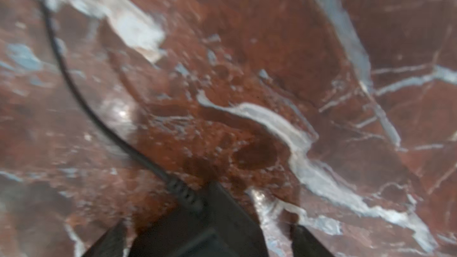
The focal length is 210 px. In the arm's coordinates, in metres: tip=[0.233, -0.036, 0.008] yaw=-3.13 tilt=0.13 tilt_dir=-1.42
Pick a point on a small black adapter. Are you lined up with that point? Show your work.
Small black adapter: pixel (200, 256)
Going straight down, the gripper lands at: (205, 240)
Offset right in the picture ~ -0.002 m
Offset up in the picture ~ 0.017 m, after correcting for the viewing angle (in raw pixels, the point is below the landing spot)
Picture right, in the arm's axes = (cos(yaw), sin(yaw)) = (cos(-3.13), sin(-3.13)) = (-1.000, -0.012)
Picture up, in the arm's axes = (-sin(yaw), cos(yaw)) = (0.012, -1.000)
Move = offset right * picture right + offset up * picture up = -0.002 * (-1.000, -0.012) + 0.017 * (0.012, -1.000) = (0.002, -0.017) m
New position = tip + move = (0.233, -0.036) + (0.002, -0.017) = (0.235, -0.053) m
Distance to move = sqrt(0.002**2 + (-0.017)**2) = 0.017 m
Lined up (within 0.02 m)? 0.017 < 0.02, so yes
